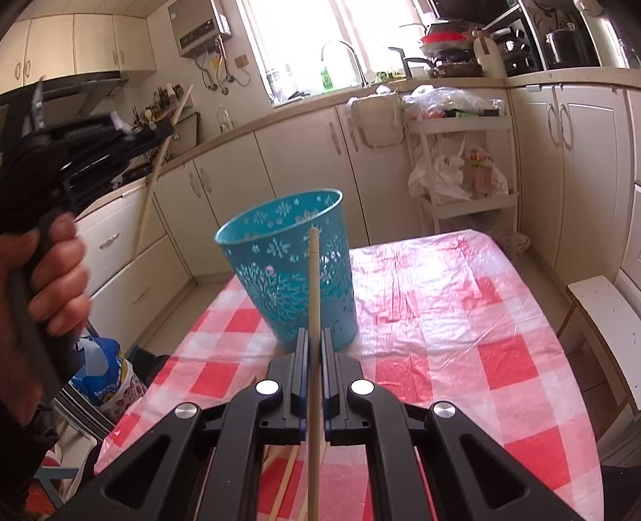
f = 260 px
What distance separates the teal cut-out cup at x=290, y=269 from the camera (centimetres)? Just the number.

21.6

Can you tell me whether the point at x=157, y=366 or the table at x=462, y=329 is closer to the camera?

table at x=462, y=329

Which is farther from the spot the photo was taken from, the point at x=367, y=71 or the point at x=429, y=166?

point at x=367, y=71

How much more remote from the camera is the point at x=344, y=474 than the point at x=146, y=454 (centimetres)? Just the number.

11.3

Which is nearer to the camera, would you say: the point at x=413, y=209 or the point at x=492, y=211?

point at x=492, y=211

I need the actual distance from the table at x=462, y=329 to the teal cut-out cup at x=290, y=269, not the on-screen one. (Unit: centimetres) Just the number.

19.8

